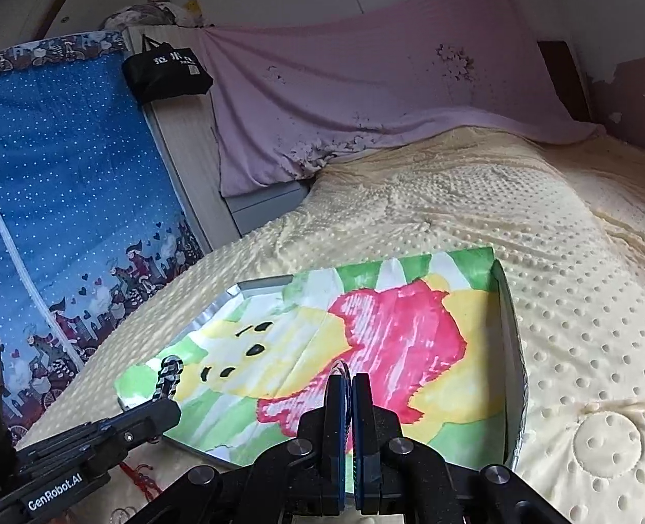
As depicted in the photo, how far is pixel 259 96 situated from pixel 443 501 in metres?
1.75

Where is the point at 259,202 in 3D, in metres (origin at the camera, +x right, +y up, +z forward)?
(-0.303, 0.290, 1.477)

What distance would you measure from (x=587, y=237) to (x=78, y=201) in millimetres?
1274

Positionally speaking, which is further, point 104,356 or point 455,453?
point 104,356

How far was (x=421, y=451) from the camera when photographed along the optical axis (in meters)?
0.07

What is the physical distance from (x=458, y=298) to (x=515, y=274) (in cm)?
7.8

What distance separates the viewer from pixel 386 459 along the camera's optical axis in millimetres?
70

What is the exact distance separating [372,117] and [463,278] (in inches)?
47.36

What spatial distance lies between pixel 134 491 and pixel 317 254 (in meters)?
0.43

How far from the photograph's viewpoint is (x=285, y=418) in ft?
0.72

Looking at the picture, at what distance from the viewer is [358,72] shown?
1368mm

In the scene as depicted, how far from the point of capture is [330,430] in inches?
3.25

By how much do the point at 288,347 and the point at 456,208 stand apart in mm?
395

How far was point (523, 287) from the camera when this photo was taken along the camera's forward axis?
0.26m

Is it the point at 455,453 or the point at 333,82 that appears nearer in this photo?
the point at 455,453

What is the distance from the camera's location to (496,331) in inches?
9.01

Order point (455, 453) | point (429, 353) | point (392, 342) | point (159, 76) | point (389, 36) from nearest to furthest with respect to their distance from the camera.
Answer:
point (455, 453), point (429, 353), point (392, 342), point (159, 76), point (389, 36)

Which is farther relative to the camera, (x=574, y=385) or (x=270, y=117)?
(x=270, y=117)

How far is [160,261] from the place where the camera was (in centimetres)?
107.1

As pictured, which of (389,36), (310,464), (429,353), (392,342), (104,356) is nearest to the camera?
(310,464)

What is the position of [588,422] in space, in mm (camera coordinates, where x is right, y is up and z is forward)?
(163, -92, 122)

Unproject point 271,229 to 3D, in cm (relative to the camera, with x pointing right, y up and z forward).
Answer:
(-12.1, 7.9, 74.4)

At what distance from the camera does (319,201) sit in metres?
0.94
